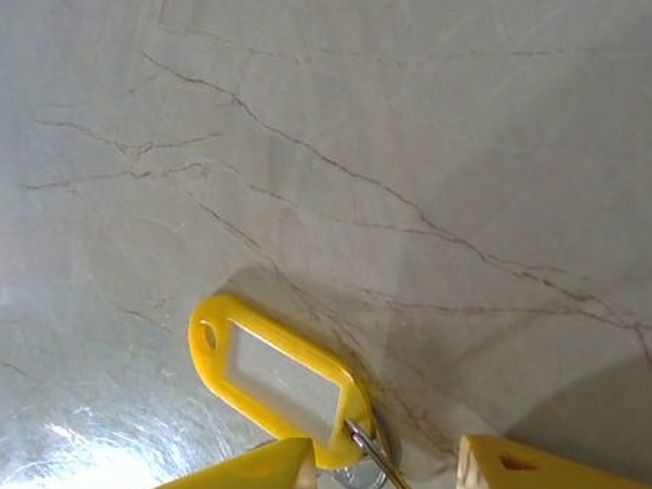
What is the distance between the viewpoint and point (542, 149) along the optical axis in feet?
0.24

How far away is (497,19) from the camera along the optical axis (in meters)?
0.07

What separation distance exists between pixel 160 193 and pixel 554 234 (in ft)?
0.28

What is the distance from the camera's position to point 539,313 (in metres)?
0.08

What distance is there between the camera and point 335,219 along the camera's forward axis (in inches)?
3.90

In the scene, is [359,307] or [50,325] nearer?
[359,307]

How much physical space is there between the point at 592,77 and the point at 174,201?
8.7 centimetres

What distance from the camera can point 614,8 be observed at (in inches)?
2.60

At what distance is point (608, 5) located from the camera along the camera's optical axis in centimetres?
6.6

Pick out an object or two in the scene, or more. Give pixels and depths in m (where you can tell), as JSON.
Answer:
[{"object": "glossy yellow plastic tag", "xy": [279, 370], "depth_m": 0.115}, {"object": "small metal split ring", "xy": [364, 467]}]

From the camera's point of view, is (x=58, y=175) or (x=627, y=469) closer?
(x=627, y=469)

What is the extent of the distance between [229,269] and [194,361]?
0.080 ft

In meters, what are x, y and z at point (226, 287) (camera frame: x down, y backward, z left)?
(0.009, -0.121, 0.020)

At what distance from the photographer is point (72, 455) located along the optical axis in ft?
0.60

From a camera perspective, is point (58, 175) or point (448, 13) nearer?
point (448, 13)

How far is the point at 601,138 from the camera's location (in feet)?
0.23

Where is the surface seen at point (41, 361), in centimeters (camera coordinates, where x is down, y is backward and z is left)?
(3.6, -18.2, 8.6)
